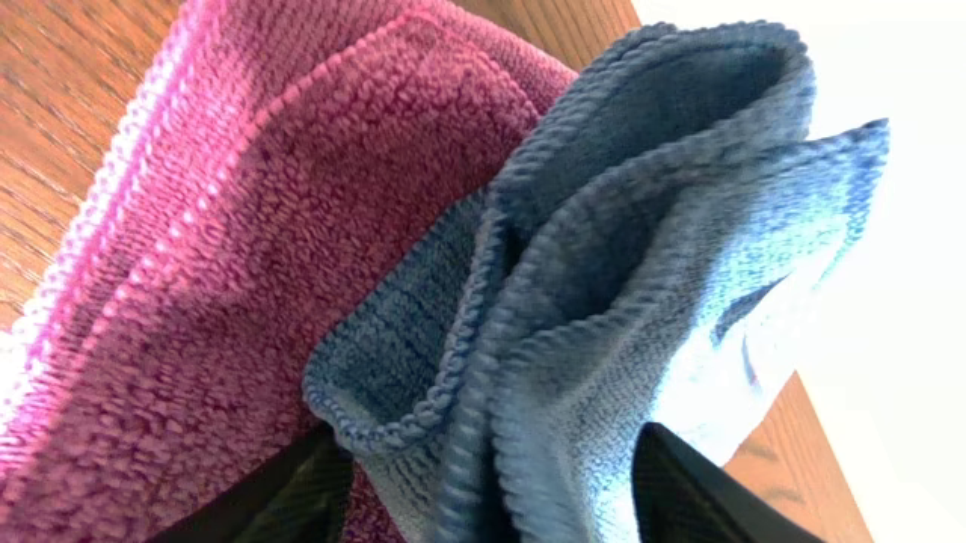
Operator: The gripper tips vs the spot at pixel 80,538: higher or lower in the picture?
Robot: higher
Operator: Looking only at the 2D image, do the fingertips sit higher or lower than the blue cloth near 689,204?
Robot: lower
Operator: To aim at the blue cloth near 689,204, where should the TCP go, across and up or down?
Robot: 3.8 cm to the right; 4.4 cm up
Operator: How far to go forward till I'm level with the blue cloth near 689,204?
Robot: approx. 1.5 cm
